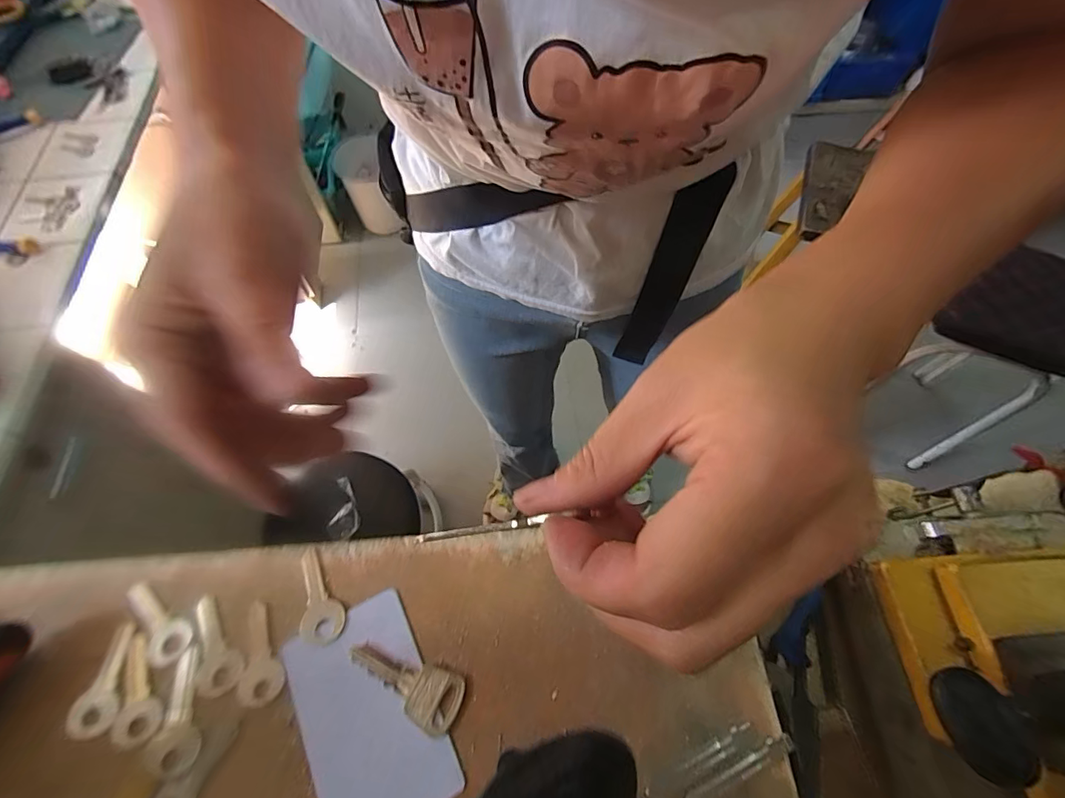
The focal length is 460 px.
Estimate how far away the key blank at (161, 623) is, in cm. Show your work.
Edge pixels: (139, 582), (168, 666)
True span: about 4.1 cm
Span in the image = sqrt((168 - 139)^2 + (666 - 582)^2) = 89 px
Distance from the camera = focal length * true span / span in the image = 460 * 4.1 / 89 = 21.2 cm
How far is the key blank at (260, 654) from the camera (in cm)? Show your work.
Edge pixels: (266, 604), (249, 708)
True span: about 4.7 cm
Span in the image = sqrt((266 - 249)^2 + (708 - 604)^2) = 105 px
Distance from the camera = focal length * true span / span in the image = 460 * 4.7 / 105 = 20.6 cm
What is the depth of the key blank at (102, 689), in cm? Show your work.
Edge pixels: (135, 625), (68, 738)
True span: about 5.6 cm
Span in the image = sqrt((135 - 68)^2 + (738 - 625)^2) = 131 px
Distance from the camera = focal length * true span / span in the image = 460 * 5.6 / 131 = 19.7 cm
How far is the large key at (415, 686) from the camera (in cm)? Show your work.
Edge pixels: (349, 654), (466, 696)
True span: about 5.4 cm
Span in the image = sqrt((466 - 349)^2 + (696 - 654)^2) = 124 px
Distance from the camera = focal length * true span / span in the image = 460 * 5.4 / 124 = 20.0 cm
